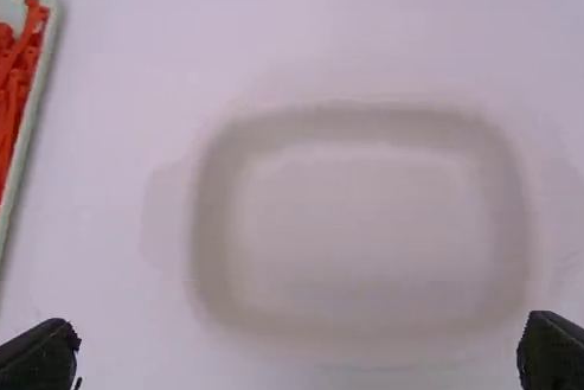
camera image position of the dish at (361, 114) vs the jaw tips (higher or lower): higher
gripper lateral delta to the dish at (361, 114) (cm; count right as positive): 3.7
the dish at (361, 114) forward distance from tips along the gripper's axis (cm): 19.5
